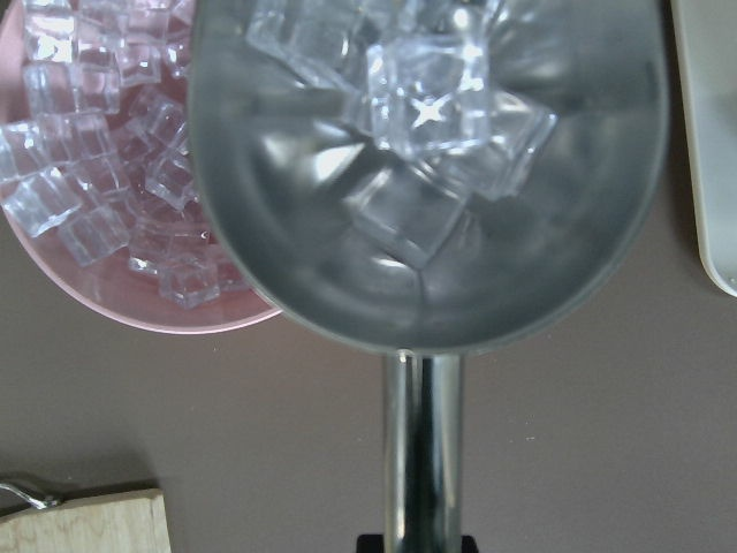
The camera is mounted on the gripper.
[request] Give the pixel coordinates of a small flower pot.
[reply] Not visible
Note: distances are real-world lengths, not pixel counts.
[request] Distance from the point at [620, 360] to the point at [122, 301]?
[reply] ~11.2 inches
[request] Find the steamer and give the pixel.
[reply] Not in frame
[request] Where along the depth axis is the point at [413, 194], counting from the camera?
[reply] ~4.9 inches
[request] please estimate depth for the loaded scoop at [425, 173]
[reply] ~5.0 inches
